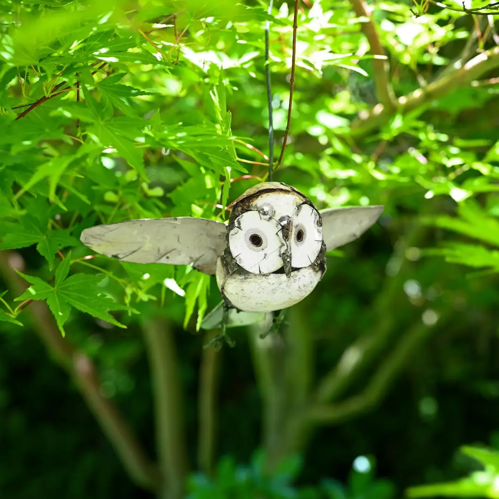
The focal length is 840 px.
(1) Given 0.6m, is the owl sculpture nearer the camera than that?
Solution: no
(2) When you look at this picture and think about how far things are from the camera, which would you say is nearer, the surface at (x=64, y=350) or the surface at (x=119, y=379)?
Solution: surface at (x=64, y=350)
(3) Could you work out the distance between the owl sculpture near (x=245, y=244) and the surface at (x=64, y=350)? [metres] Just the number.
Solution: 1.46
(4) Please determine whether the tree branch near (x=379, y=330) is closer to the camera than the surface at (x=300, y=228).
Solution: no
